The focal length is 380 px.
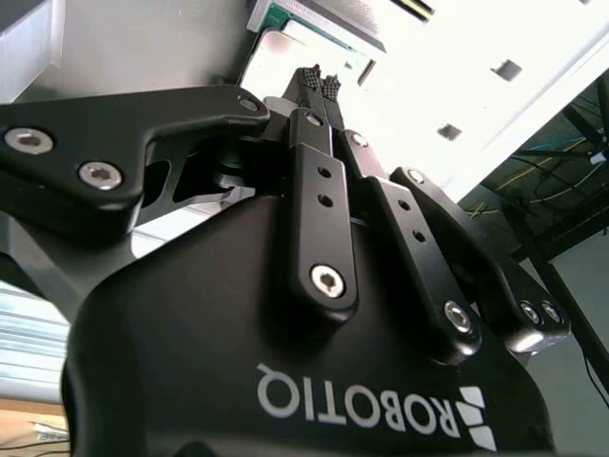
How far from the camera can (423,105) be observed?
0.635 ft

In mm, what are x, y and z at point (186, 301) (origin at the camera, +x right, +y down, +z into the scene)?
(-20, 13, 65)

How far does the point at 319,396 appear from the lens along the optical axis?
2.45 inches

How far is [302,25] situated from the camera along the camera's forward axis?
14.4 cm

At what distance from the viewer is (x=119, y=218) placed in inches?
2.83

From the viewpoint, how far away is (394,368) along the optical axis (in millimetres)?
73

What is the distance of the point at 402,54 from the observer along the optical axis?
0.561 feet

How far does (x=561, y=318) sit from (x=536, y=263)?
1.397 metres

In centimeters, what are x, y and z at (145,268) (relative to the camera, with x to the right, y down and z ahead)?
(-2.8, 0.7, 6.6)

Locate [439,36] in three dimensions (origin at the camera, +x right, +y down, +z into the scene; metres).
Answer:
(0.061, -0.084, 0.165)

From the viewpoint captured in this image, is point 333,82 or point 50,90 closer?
point 333,82

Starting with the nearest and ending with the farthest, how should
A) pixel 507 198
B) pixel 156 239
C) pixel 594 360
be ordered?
pixel 156 239 < pixel 594 360 < pixel 507 198

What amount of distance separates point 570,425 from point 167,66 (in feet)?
4.637

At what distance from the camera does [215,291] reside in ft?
0.225

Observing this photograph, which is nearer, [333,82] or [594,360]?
[333,82]

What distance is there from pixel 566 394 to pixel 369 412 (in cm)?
138.9

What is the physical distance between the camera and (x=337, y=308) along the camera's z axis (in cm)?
6.7

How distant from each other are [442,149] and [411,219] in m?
0.131

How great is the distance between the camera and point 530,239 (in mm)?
1334

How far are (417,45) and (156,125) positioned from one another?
0.130 m

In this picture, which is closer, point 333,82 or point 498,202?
point 333,82

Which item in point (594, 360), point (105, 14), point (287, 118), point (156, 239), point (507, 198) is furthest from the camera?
point (507, 198)

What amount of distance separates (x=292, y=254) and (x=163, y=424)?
1.39 inches
